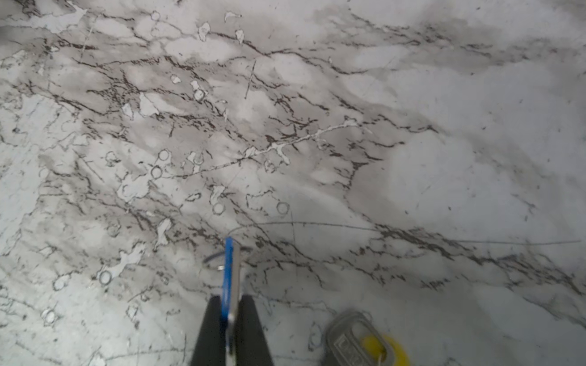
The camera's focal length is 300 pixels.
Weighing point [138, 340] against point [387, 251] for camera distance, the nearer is point [138, 340].
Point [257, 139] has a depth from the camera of 14 cm.
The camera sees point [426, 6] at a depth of 16 cm.
